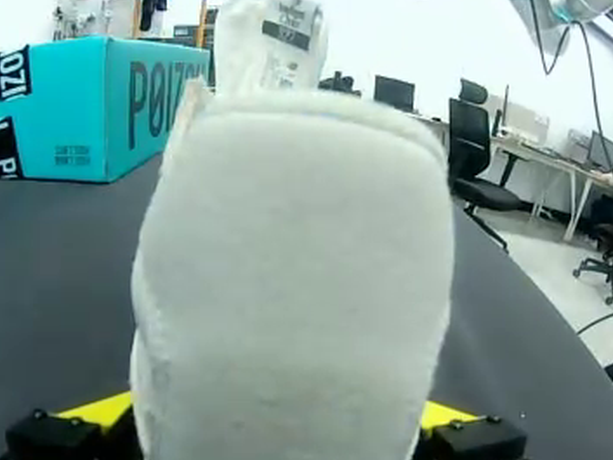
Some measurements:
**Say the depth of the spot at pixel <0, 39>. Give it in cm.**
203.9 cm.

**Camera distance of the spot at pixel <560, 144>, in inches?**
124.1 in.

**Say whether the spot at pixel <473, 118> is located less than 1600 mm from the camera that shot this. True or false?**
False.

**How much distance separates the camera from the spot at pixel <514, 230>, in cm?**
288.5 cm.

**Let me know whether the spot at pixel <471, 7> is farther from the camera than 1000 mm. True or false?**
True.

